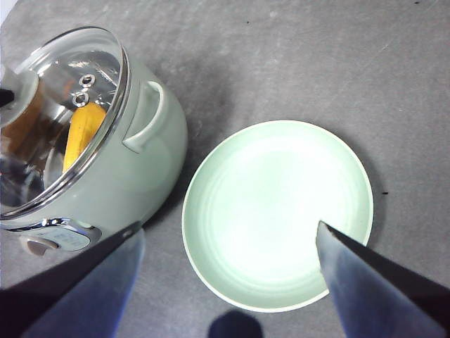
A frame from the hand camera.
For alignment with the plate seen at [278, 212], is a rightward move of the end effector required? Yes
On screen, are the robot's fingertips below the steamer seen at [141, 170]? Yes
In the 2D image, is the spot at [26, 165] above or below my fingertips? Above
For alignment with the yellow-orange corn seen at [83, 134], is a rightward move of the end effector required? No
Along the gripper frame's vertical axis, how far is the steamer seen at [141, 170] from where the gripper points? 0.052 meters down
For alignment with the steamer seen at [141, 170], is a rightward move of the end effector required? No
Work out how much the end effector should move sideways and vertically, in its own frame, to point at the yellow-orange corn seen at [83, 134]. 0.182 meters to the left; 0.032 meters down
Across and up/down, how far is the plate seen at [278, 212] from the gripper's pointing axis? 0.052 meters to the right; 0.096 meters down
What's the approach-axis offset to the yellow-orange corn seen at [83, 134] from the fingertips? 0.269 meters
